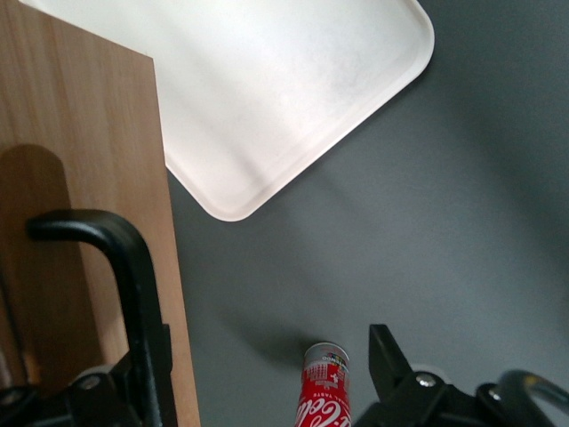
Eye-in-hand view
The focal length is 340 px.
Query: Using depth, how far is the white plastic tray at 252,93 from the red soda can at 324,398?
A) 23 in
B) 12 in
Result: B
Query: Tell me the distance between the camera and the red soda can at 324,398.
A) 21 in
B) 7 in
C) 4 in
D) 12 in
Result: D
